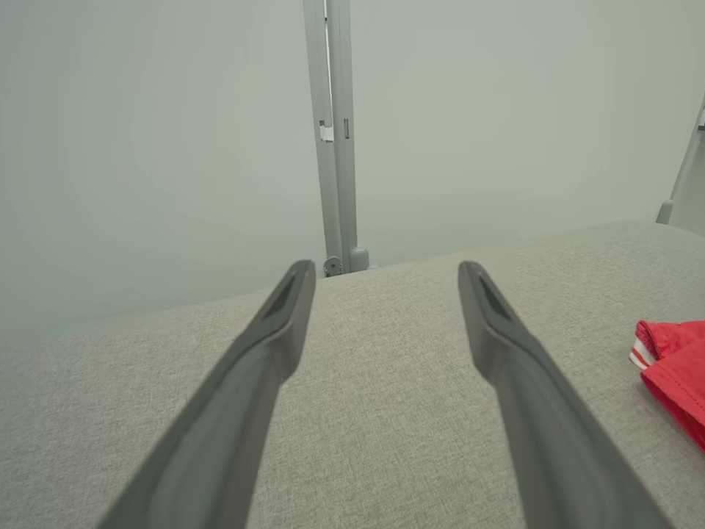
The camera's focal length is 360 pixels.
<question>Looking at this photo, what's the depth of the surface at (385, 145)? Reply in plain English.</question>
<answer>Approximately 26.6in.</answer>
<question>how about the surface at (353, 141), is it farther than 10in from the camera
(yes/no)</question>
<answer>Yes</answer>
<question>Out of the surface at (683, 501) and the surface at (113, 279), which one is the farther away? Reply in plain English.</question>
<answer>I'd go with the surface at (113, 279).</answer>
<question>Find the depth of the surface at (427, 400). Reply in plain English.</question>
<answer>It's 9.9in away.</answer>
<question>how far between the surface at (113, 279) and the surface at (385, 145)
Reply in plain English.</question>
<answer>21.2in or so.</answer>
<question>please estimate depth for the surface at (263, 266)
Reply in plain English.</question>
<answer>The camera is 27.8in from the surface at (263, 266).</answer>
